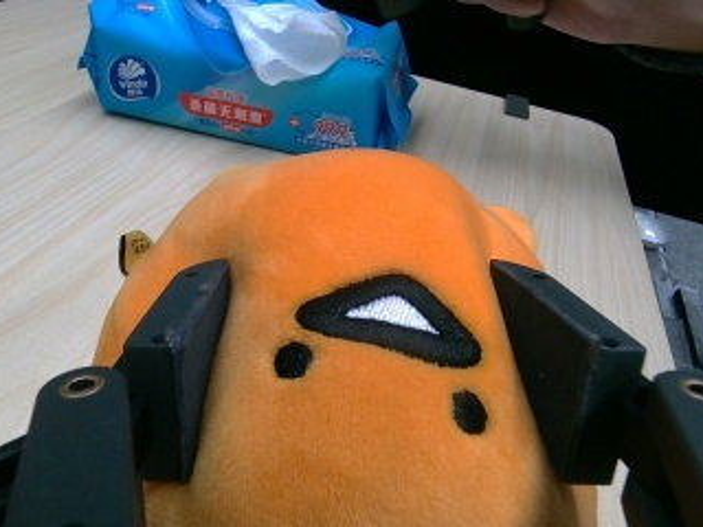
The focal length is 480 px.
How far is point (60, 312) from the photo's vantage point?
0.186 m

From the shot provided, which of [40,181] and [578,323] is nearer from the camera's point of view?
[578,323]

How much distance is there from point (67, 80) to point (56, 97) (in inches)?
1.21

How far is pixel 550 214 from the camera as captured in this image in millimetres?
308

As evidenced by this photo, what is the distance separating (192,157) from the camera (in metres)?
0.291

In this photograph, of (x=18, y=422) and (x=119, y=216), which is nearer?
(x=18, y=422)

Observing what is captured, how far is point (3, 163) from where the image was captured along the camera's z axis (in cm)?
25.3

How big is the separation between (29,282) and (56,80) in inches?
8.72

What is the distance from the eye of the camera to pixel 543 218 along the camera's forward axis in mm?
304

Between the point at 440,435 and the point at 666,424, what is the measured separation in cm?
2.9

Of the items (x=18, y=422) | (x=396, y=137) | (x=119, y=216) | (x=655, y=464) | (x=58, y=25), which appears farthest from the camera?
(x=58, y=25)

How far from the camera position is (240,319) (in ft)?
0.276

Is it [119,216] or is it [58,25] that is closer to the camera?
[119,216]

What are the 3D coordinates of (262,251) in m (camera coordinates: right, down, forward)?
(-0.017, -0.002, 0.090)

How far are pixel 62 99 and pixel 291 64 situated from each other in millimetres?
176

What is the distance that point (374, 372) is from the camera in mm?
76

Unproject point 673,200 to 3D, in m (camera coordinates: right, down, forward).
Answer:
(0.813, -0.159, 1.264)

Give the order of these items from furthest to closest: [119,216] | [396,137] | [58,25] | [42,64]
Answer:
[58,25] > [42,64] > [396,137] > [119,216]

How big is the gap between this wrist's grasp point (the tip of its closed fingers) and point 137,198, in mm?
185

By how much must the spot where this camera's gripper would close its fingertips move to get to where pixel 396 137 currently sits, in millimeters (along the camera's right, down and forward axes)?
(27, -87, 189)

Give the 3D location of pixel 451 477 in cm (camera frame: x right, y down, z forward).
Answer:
(1.4, 3.0, 6.8)

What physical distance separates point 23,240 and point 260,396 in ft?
0.655

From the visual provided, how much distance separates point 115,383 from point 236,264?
0.035 meters

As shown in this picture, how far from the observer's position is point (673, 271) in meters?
1.448

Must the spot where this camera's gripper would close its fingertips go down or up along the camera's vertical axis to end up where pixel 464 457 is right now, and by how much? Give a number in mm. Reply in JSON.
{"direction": "down", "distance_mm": 21}

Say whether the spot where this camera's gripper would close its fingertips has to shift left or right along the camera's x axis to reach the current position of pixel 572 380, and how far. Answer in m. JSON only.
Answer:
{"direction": "right", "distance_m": 0.032}

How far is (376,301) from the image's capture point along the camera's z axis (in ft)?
0.273
